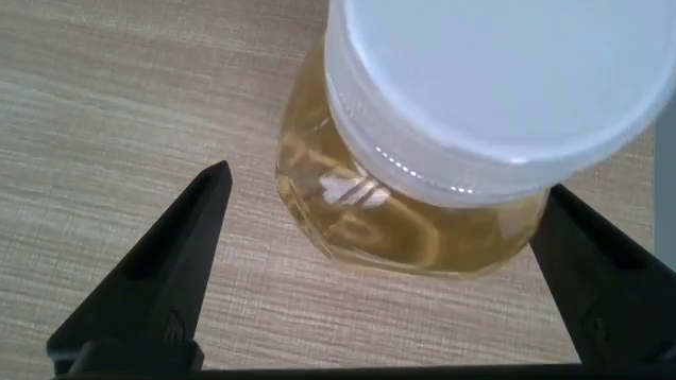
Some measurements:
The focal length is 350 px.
Q1. how far is point (598, 130) from point (554, 251) in real life
Measure in centimetres.
A1. about 6.5 cm

Q2. the depth at point (128, 269)? Measure in centimetres.
A2. about 7.4 cm

Q3. Point (6, 104) vs point (554, 251): is the first one nearer the camera?
A3. no

Q4. Is point (267, 93) or point (395, 195) the nearer one?
A4. point (395, 195)

Q5. What's the distance from my viewpoint to point (113, 209)? Measure in centimetres.
A5. about 21.0 cm

Q6. Estimate the distance from the camera to point (598, 130). Measure in centimetres.
A6. about 4.2 cm

